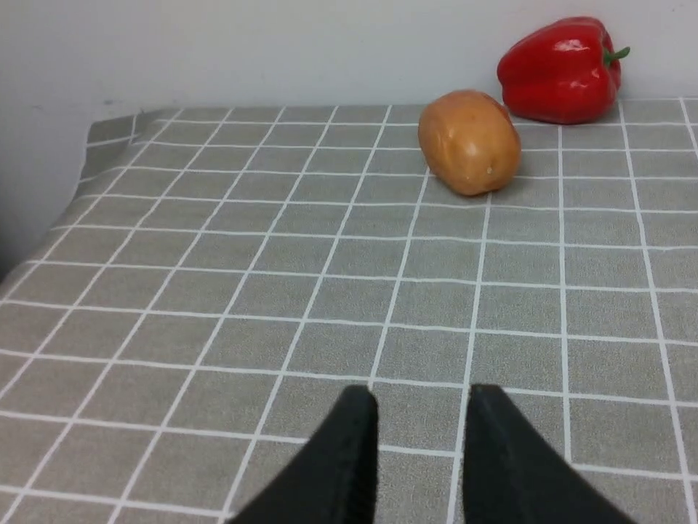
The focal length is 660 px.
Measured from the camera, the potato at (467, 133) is 40.9 cm away.
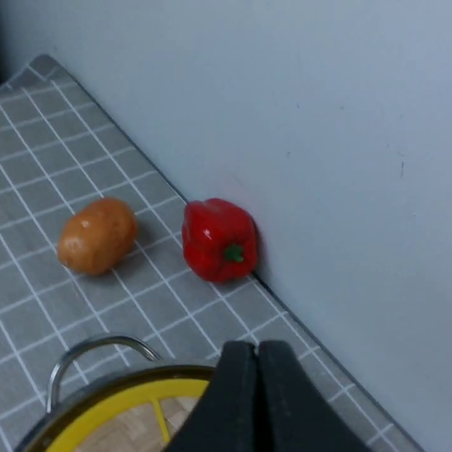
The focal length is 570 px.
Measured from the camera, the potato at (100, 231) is 54.1 cm away.
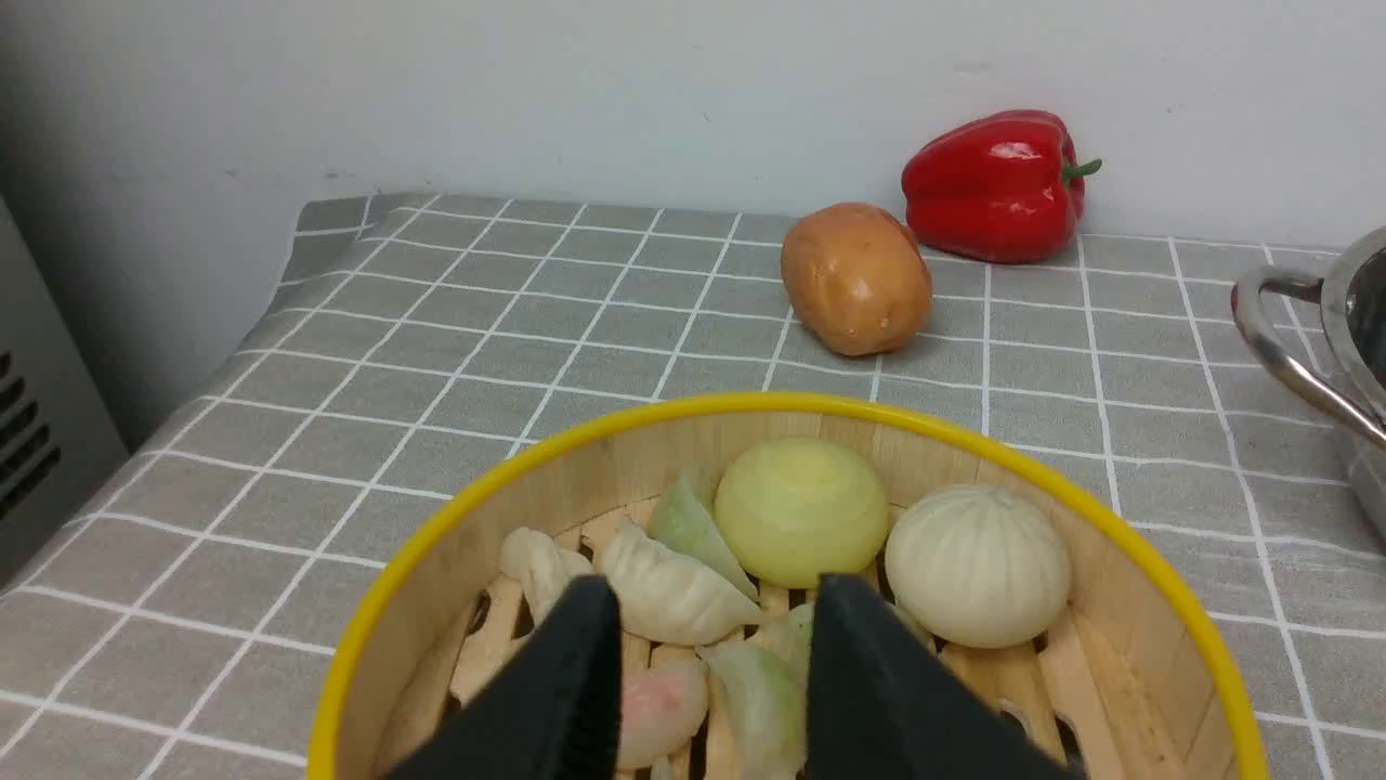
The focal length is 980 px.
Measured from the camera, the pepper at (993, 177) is 48.2 cm away.
